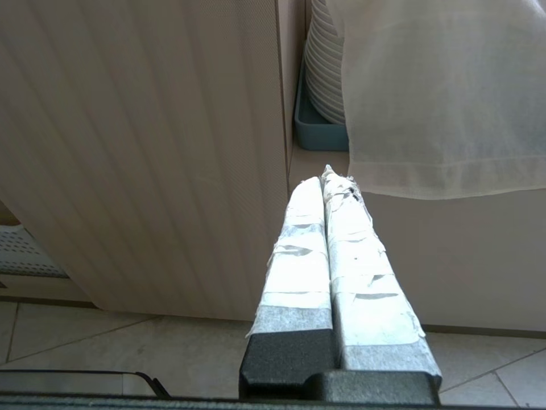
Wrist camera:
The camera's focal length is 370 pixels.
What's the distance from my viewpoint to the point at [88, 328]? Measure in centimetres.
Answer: Somewhere near 79.0 cm.
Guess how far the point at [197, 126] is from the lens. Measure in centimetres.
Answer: I'd estimate 38.7 cm.
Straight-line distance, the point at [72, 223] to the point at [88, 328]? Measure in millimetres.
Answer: Just about 350 mm.
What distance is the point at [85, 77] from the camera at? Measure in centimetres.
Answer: I'd say 36.2 cm.
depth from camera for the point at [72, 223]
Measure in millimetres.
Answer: It's 549 mm away.
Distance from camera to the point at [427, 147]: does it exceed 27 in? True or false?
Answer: False
